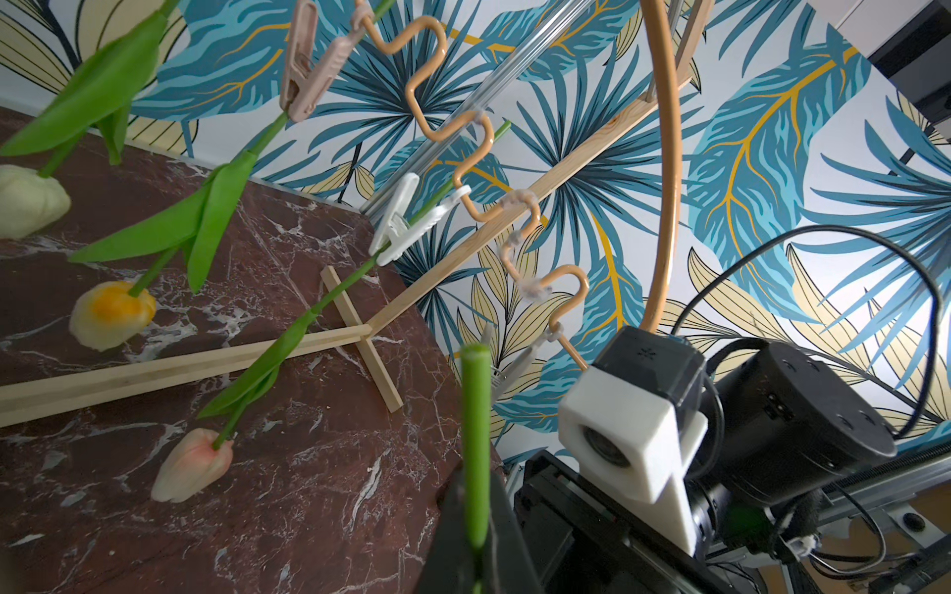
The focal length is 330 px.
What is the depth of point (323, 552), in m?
0.368
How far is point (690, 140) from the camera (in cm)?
65.9
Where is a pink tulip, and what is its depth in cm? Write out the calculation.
Location: (196, 465)
Endpoints: (169, 454), (210, 483)
Apparent span = sqrt((210 - 169)^2 + (483 - 454)^2) = 50 px
Actual span: about 4.0 cm
Depth = focal length * actual span / apparent span = 330 * 4.0 / 50 = 26.4 cm
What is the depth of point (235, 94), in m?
0.507
